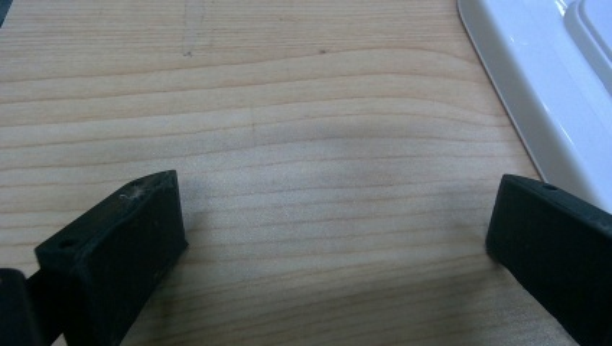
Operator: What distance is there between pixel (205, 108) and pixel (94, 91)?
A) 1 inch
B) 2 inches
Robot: B
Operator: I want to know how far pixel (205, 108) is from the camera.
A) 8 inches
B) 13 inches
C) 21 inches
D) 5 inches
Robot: D
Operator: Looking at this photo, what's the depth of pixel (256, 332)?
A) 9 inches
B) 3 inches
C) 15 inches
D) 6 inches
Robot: B
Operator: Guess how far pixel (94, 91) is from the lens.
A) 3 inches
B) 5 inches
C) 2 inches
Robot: B
